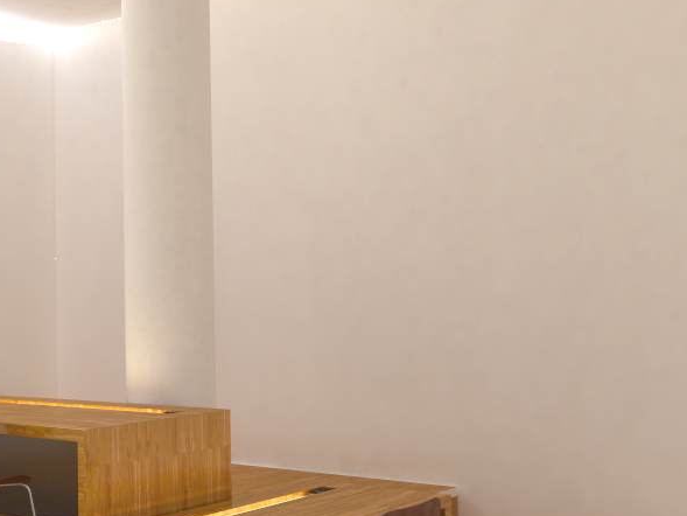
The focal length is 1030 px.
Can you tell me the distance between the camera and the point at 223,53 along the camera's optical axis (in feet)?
23.2

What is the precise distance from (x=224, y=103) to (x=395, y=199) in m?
1.60

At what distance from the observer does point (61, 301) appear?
8133 mm

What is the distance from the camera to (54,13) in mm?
7653

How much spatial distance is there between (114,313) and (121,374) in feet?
1.48

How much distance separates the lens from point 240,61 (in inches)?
274

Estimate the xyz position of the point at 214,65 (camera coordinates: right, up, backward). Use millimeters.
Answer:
(-887, 1317, -7126)

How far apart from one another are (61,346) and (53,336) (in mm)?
100

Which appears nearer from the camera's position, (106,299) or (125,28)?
(125,28)

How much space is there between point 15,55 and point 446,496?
5310 mm

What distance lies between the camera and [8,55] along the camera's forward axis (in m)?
7.93

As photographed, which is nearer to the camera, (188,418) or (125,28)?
(188,418)

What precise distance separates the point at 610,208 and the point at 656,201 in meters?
0.24

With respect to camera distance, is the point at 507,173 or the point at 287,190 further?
the point at 287,190

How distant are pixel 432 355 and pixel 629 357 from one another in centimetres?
120

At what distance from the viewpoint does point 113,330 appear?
7.73m

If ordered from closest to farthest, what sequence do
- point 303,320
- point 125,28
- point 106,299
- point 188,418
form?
point 188,418 → point 125,28 → point 303,320 → point 106,299

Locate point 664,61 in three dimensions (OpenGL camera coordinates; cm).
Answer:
(161, 99, -513)

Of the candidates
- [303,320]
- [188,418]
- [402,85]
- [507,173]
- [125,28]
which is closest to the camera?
[188,418]

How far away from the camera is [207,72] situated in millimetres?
5080

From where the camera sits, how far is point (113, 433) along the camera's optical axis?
4.00m

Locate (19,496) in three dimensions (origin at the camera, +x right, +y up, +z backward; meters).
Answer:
(-1.66, -1.22, -5.38)

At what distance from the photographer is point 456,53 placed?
590cm
